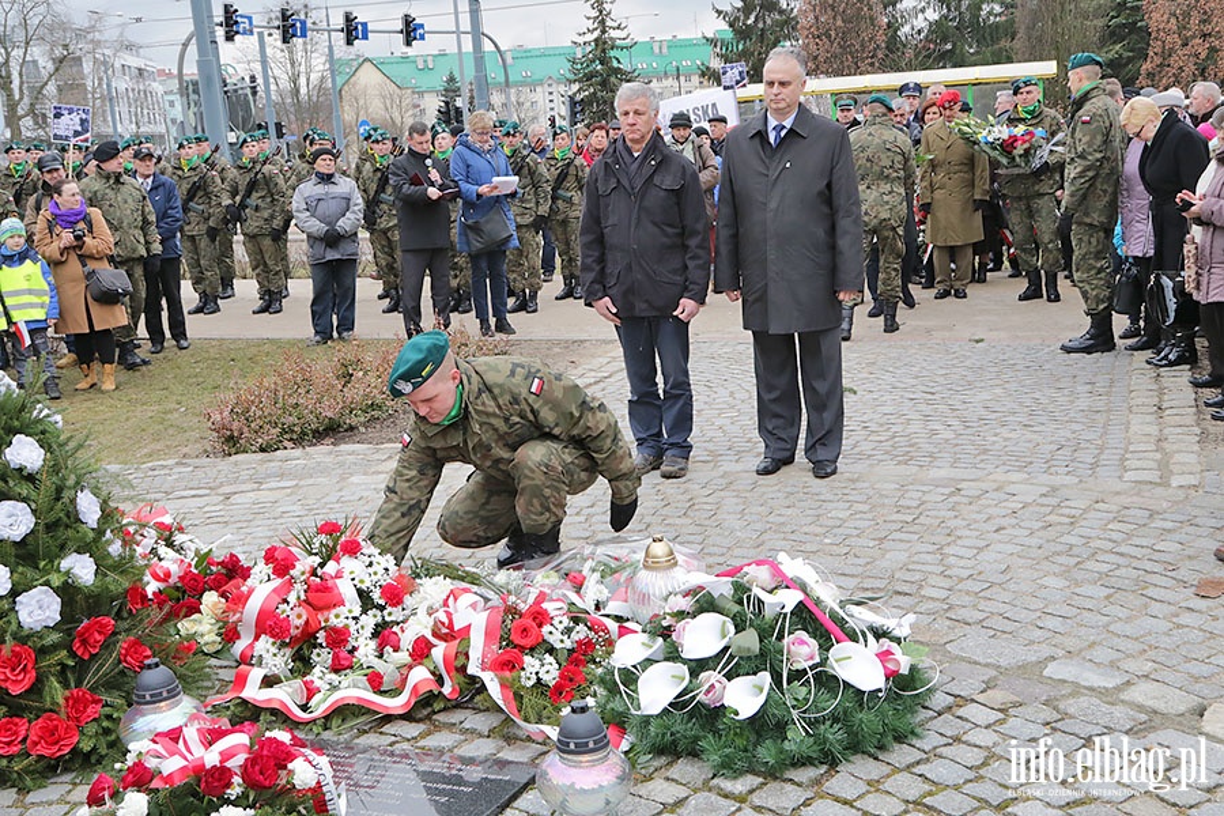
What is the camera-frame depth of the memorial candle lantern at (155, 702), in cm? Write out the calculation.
Opposite edges: (119, 736), (180, 683)
Real size across the line of sight ≈ 26.1 cm
Apparent size = √((180 - 119)² + (736 - 683)²) = 81 px
Focal length ≈ 1220 px
Distance from the camera = focal length × real size / apparent size = 1220 × 26.1 / 81 = 393.1 cm
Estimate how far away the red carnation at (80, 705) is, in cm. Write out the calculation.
Opposite edges: (62, 705), (102, 705)
Real size across the line of sight ≈ 13.3 cm
Apparent size = 102 - 62 = 40 px
Distance from the camera = focal length × real size / apparent size = 1220 × 13.3 / 40 = 405.6 cm
